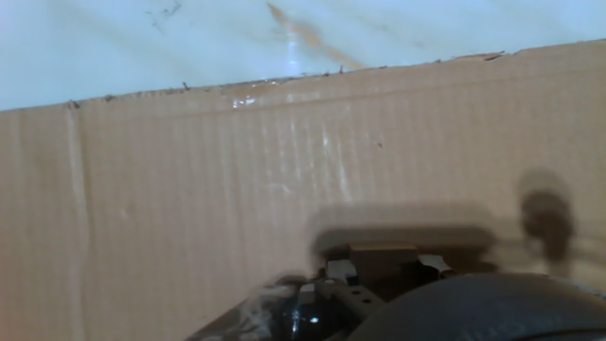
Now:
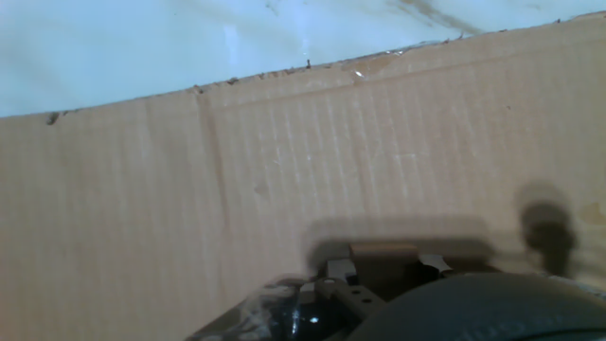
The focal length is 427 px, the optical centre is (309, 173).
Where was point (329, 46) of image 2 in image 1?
[212, 70]
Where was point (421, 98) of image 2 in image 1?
[298, 128]
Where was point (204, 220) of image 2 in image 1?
[72, 236]
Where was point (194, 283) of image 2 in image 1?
[58, 298]
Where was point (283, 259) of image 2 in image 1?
[149, 279]
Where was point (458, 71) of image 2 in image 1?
[336, 105]
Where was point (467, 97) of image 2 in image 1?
[342, 131]
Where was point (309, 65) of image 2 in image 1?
[187, 87]
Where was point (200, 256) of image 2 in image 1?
[65, 271]
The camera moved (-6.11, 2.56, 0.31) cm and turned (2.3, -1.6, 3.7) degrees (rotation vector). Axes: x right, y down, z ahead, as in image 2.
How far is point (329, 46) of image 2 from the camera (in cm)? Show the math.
Same point in image 1: (212, 70)
Lens distortion: small
With the camera's turn undone = (212, 70) rotated by (-2.3, 1.6, -3.7) degrees = (219, 95)
Shift in x = 219 - 329 = -110 px
Pixels from centre = 219 - 309 = -90 px
Depth = (focal length · move right - pixels from centre · move ahead) / shift = (427 · (-6.11) - (-90) · 0.31) / (-110) = (-2608.97 - (-27.9)) / (-110) = -2581.07 / (-110) = 23.5 cm
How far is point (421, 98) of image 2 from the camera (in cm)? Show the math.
Same point in image 1: (298, 128)
Lens distortion: small
With the camera's turn undone = (298, 128) rotated by (-2.3, 1.6, -3.7) degrees = (308, 146)
Shift in x = 308 - 421 = -113 px
Pixels from centre = 308 - 309 = -1 px
Depth = (focal length · move right - pixels from centre · move ahead) / shift = (427 · (-6.11) - (-1) · 0.31) / (-113) = (-2608.97 - (-0.31)) / (-113) = -2608.66 / (-113) = 23.1 cm
